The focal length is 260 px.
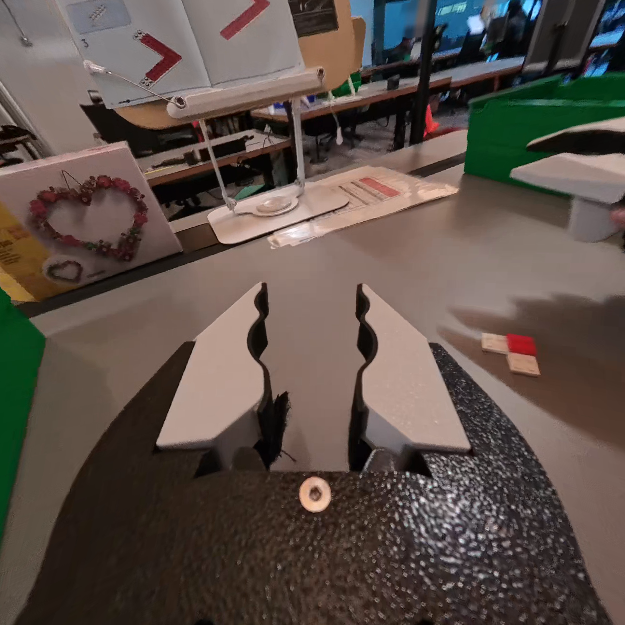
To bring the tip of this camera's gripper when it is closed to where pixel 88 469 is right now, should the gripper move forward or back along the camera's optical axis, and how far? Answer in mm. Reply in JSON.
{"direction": "back", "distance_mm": 96}

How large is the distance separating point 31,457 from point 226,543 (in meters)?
0.248

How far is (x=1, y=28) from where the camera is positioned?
13.852 feet

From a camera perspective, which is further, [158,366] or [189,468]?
[158,366]

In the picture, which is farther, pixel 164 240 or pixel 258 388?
pixel 164 240

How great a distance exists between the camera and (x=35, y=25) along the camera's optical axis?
4.344 meters

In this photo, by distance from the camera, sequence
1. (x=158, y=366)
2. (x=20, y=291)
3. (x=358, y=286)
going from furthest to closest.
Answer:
(x=20, y=291), (x=158, y=366), (x=358, y=286)

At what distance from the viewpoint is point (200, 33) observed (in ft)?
0.997

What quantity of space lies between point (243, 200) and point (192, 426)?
20.88 inches

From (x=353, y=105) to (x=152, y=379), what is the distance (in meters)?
1.931

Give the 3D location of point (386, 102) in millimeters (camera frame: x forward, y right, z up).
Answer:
(1718, 487, 1379)

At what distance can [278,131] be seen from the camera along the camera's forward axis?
5.992ft

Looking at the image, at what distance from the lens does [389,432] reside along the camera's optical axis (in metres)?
0.066

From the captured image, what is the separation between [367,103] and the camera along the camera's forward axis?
157.6 centimetres

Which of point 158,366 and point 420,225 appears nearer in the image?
point 158,366

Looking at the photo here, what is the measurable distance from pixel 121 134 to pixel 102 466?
270.7 centimetres

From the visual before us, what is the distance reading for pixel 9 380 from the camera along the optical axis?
21.3cm

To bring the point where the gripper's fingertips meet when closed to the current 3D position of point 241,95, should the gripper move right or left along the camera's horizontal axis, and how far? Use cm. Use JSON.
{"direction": "left", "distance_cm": 9.0}

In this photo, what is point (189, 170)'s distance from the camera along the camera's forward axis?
4.417 ft

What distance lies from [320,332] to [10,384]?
256mm

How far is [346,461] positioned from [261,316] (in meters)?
0.113

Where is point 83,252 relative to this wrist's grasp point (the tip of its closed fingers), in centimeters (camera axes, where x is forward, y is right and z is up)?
(18.8, -29.8, 6.3)

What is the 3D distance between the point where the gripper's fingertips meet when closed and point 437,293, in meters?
0.161

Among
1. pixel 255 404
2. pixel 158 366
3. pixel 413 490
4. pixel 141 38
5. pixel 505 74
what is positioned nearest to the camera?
pixel 413 490

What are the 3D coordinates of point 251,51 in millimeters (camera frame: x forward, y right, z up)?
(327, -76, 326)

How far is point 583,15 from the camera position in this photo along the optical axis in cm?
117.2

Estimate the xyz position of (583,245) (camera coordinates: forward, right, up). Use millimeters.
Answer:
(276, 286, 70)
